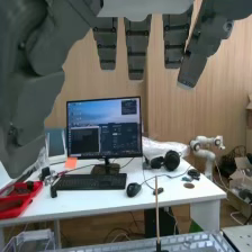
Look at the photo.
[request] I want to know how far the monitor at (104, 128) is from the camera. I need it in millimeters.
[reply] 1105 millimeters.
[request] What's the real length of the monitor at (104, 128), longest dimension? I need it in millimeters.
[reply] 540 millimeters.
